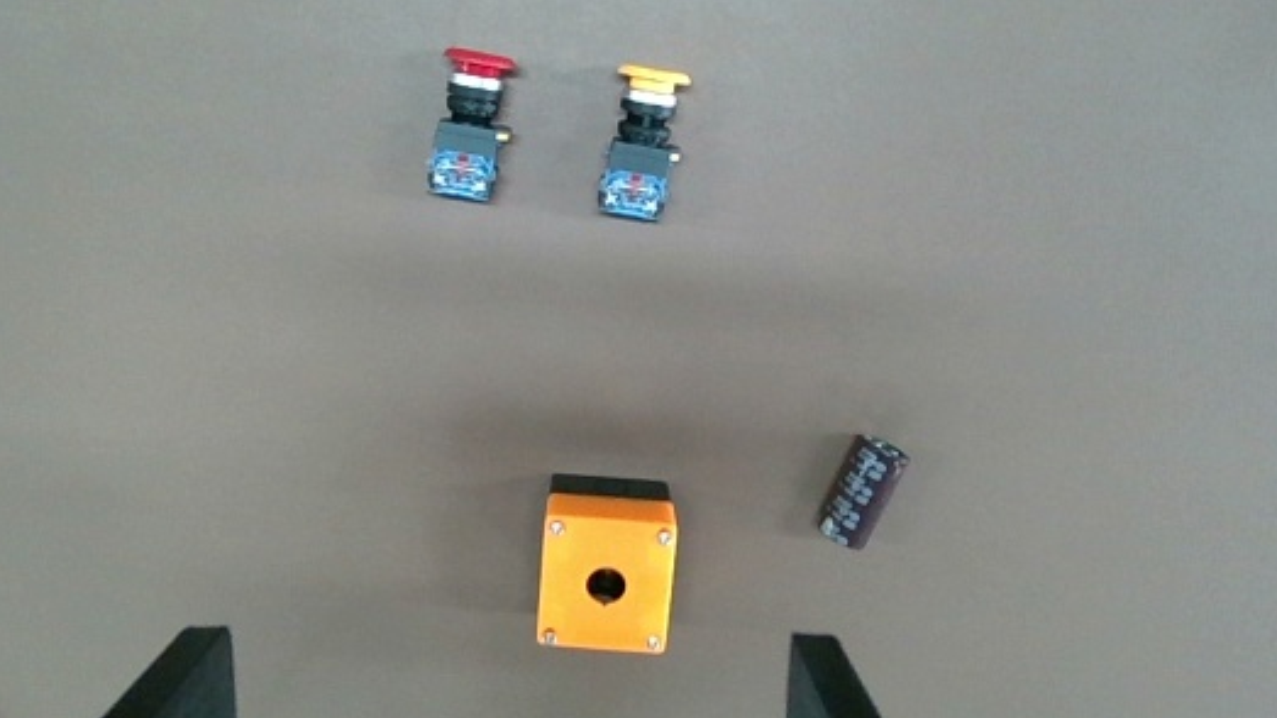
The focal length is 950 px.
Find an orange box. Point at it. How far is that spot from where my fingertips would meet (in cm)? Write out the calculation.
Where the fingertips would meet: pixel (520, 658), depth ≈ 16.4 cm
Orange box: pixel (611, 528), depth ≈ 51.3 cm
Forward = object depth - fingertip depth = 51.3 - 16.4 = 34.9 cm
Right of the fingertips ≈ 2.7 cm
Down from the fingertips ≈ 5.7 cm
Total distance = √(forward² + right² + down²) = √(34.9² + 2.7² + 5.7²) = 35.5 cm
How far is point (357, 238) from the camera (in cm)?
54.2
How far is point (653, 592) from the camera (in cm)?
51.9
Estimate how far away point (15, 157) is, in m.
0.535
